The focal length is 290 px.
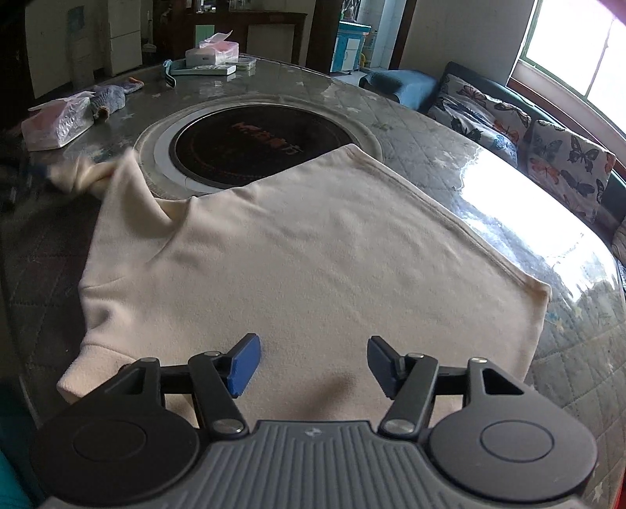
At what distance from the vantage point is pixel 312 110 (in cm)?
40.5

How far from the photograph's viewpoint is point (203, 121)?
0.349m

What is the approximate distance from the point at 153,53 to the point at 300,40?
281.9cm

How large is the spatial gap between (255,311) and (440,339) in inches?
4.93

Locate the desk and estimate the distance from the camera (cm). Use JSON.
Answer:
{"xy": [411, 129], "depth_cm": 41.6}

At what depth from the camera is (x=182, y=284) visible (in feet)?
0.587

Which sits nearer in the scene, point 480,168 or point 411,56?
point 480,168

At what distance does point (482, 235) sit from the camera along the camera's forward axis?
27.0 cm

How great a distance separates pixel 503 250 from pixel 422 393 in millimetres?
266

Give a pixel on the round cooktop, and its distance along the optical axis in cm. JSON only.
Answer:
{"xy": [262, 147], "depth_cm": 31.7}

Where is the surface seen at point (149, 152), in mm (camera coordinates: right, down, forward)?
(-196, -144, 288)

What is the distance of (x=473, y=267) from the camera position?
23.1 cm

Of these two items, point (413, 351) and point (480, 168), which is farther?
point (480, 168)

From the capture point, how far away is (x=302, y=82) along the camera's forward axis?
19.59 inches

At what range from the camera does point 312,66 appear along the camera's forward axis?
7.179 ft

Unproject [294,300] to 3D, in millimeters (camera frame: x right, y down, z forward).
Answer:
(-12, 18, 186)

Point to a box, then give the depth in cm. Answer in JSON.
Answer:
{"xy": [211, 53], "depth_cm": 49.4}

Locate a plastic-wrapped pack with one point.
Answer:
[57, 123]

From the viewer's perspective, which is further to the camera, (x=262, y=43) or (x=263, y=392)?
(x=262, y=43)

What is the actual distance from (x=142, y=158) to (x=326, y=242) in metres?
0.243

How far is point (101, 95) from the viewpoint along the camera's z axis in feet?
1.037
